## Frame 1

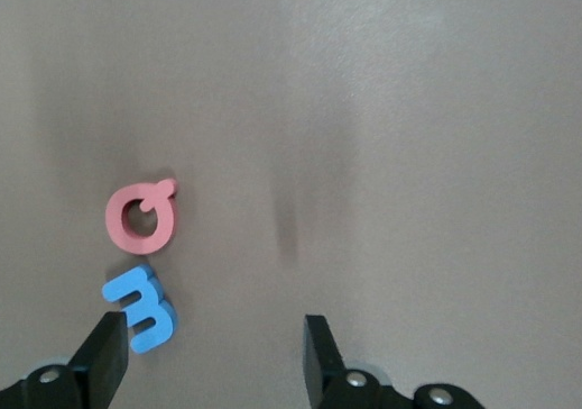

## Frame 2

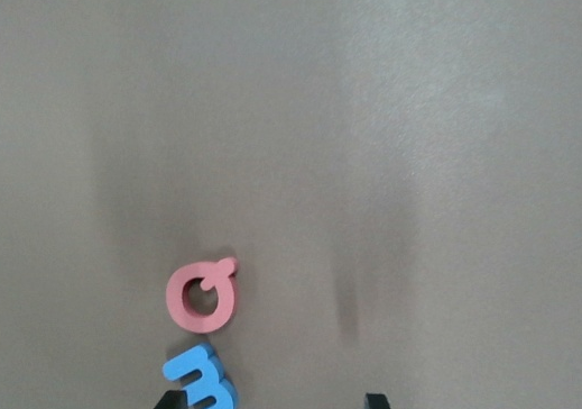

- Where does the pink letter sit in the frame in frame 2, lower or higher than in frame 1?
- Lower.
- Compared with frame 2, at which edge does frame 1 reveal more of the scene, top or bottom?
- Bottom.
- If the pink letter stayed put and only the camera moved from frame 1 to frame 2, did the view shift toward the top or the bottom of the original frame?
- The top.
